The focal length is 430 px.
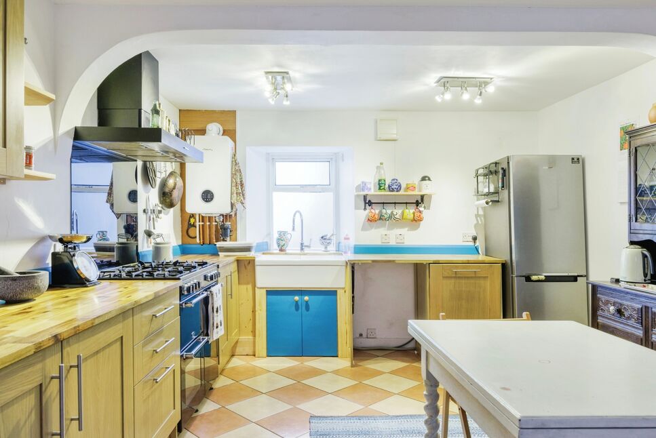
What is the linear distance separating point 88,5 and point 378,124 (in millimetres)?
2680

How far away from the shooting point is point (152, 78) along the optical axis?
112 inches

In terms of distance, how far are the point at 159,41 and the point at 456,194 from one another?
306cm

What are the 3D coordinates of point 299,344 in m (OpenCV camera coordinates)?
(-0.26, 1.14, 3.87)

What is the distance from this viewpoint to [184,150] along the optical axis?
2873 millimetres

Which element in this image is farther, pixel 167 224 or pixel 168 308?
pixel 167 224

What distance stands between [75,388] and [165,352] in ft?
2.59

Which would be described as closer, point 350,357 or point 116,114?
point 116,114

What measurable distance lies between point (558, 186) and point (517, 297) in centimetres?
101

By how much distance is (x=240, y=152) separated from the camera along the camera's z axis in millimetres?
4254

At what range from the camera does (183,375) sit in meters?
2.40

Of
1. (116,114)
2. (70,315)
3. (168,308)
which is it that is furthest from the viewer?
(116,114)

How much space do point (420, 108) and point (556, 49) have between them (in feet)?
5.14

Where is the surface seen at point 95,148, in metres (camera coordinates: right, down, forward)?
(-1.39, -0.42, 2.57)

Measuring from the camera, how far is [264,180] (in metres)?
4.59

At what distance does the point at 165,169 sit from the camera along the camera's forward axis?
3.72 m

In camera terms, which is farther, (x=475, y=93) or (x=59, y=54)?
(x=475, y=93)

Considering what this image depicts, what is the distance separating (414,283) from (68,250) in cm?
311

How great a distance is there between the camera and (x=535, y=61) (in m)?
2.96

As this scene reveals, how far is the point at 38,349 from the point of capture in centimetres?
113

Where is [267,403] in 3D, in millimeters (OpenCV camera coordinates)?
(-409, 1248, 2902)

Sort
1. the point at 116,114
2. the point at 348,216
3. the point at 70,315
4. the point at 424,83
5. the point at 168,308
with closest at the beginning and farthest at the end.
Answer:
the point at 70,315, the point at 168,308, the point at 116,114, the point at 424,83, the point at 348,216

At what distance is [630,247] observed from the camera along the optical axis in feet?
8.99
